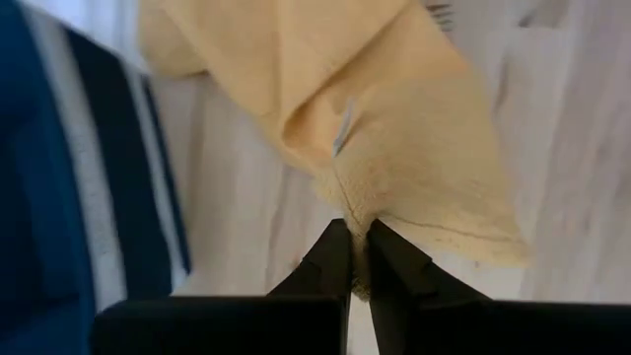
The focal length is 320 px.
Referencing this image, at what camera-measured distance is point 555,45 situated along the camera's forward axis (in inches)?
9.22

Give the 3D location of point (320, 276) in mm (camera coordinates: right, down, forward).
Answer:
(1, 20, 66)

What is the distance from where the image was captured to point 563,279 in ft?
0.790

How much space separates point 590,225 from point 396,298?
251 mm

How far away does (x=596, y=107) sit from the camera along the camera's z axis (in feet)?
0.751

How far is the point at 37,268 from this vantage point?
374 millimetres

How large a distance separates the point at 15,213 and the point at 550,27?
1.877ft

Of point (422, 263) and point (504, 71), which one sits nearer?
point (422, 263)

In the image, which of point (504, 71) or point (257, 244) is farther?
point (257, 244)

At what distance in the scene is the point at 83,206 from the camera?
0.722ft

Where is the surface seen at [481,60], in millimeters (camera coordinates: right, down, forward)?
(128, -94, 249)

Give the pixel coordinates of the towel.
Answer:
(352,209)

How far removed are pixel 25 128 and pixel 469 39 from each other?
479 millimetres

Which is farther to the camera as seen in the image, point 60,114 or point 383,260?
point 60,114

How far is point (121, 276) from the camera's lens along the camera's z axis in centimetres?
24.4

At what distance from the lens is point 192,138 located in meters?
0.333

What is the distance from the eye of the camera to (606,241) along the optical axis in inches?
9.11

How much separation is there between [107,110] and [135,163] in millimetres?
49
